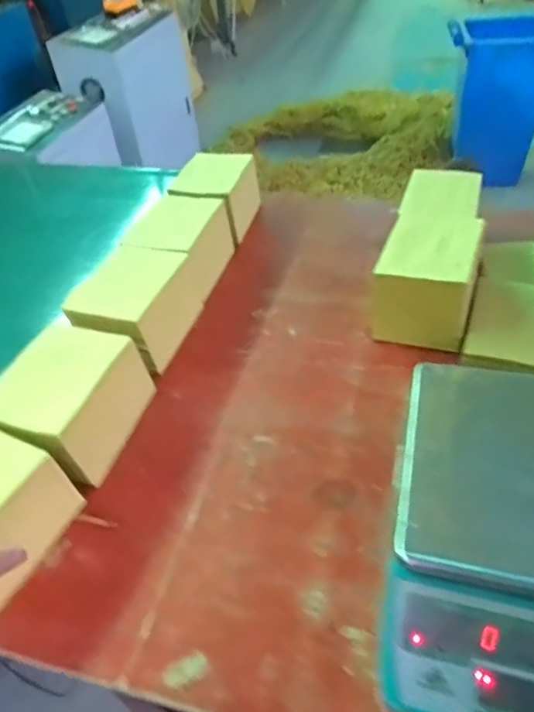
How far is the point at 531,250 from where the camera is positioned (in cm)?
79.4

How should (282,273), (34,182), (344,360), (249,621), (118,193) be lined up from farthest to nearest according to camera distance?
(34,182), (118,193), (282,273), (344,360), (249,621)

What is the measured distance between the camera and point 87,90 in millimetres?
2044

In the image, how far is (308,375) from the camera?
71.0cm

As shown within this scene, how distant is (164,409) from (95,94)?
182.1 centimetres

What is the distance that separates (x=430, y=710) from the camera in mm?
394

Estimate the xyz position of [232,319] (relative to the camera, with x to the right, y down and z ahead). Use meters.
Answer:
(-0.054, -0.057, 0.811)

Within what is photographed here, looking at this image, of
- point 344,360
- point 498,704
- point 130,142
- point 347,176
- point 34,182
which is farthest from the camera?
point 347,176

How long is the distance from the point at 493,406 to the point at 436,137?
235.5 centimetres

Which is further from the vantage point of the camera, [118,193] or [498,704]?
[118,193]

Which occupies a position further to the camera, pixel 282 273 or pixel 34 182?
pixel 34 182

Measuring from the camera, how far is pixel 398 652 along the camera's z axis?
1.340 ft

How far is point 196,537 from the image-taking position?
554 mm

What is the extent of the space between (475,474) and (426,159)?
2.488 metres

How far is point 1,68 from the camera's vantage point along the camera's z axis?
214.3 cm

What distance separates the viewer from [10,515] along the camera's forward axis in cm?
50.9

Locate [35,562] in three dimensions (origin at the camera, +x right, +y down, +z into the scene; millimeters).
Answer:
(-243, 217, 550)

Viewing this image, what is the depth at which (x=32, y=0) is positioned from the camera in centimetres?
222.5

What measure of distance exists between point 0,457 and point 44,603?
0.676 feet

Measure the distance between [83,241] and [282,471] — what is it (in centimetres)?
66.6

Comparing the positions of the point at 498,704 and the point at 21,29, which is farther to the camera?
the point at 21,29

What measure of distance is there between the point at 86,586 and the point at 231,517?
0.161 metres

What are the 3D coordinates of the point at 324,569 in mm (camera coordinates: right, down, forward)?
(57, 210, 515)
